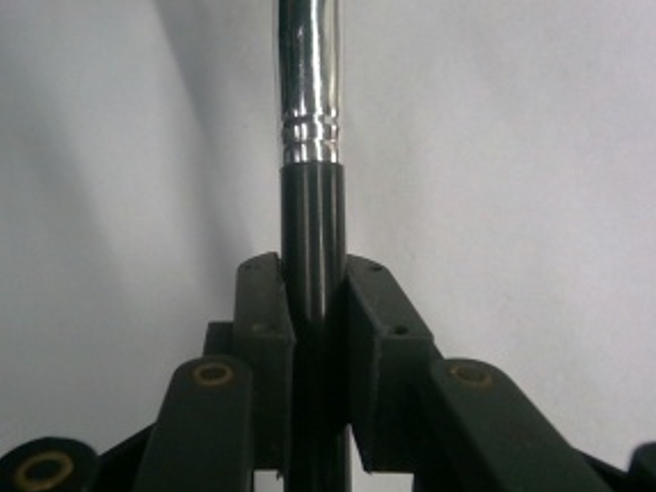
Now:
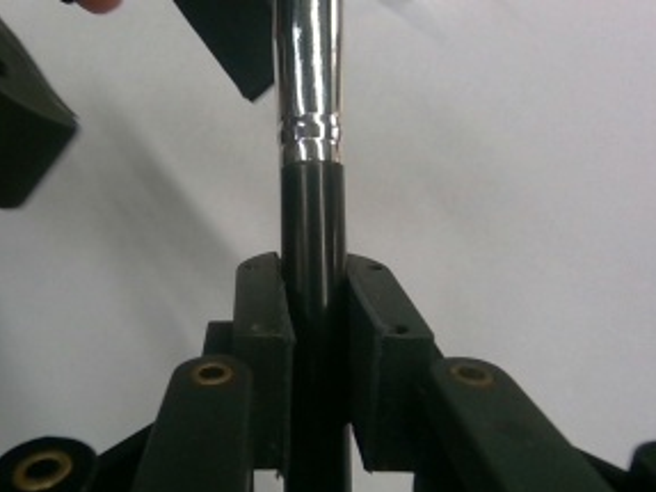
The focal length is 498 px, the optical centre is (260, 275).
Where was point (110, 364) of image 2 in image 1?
[123, 140]
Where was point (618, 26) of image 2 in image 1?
out of view
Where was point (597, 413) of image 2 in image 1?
out of view
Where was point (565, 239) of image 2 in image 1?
out of view
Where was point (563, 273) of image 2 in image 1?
out of view
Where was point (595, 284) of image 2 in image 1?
out of view
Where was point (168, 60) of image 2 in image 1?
out of view
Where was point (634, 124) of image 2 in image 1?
out of view
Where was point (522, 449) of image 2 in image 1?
on the gripper
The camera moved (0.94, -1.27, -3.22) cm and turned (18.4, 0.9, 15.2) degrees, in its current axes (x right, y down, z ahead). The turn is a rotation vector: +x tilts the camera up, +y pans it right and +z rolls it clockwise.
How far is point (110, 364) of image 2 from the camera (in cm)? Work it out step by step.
Match in image 1: (123, 140)
Lens distortion: small
Without the rotation = (123, 140) rotated by (-18.4, -0.9, -15.2) degrees = (109, 342)
Parallax in y = 342 - 364 = -22 px
Pixels from centre = 342 - 275 = 67 px
Depth = (focal length * move down - pixels from centre * move ahead) / parallax = (498 * (-1.27) - 67 * (-3.22)) / (-22) = (-632.46 - (-215.74)) / (-22) = -416.72 / (-22) = 18.9 cm
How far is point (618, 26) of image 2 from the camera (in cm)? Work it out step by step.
Match in image 1: out of view, so can't triangulate
Estimated depth: about 29.1 cm
